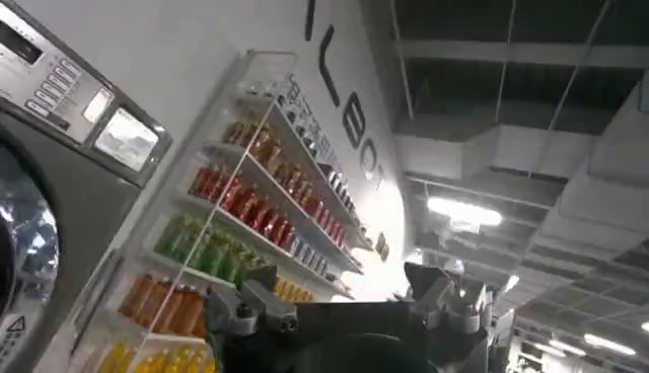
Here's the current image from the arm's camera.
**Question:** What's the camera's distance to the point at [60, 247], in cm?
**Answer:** 50.3cm, roughly.

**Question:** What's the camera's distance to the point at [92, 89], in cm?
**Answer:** 48.6cm, roughly.

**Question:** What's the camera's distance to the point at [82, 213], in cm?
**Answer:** 51.7cm, roughly.

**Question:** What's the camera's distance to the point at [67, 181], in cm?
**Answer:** 48.6cm, roughly.

